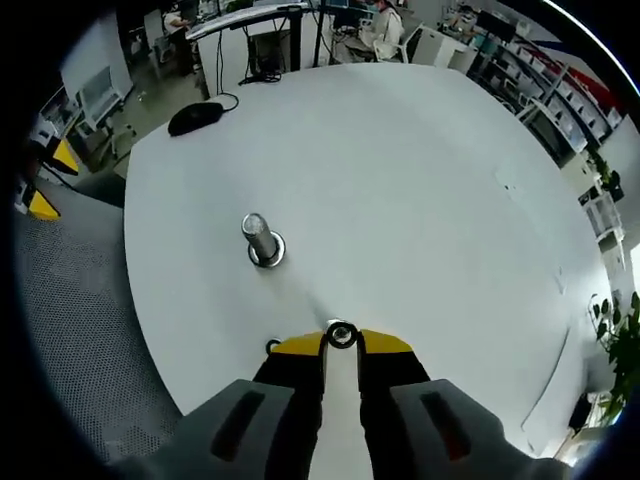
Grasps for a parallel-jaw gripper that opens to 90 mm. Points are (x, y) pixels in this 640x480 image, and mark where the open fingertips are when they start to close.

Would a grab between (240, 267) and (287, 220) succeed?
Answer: Yes

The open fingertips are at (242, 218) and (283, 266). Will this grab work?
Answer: Yes

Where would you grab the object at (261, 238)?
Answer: [[241, 255], [284, 229]]

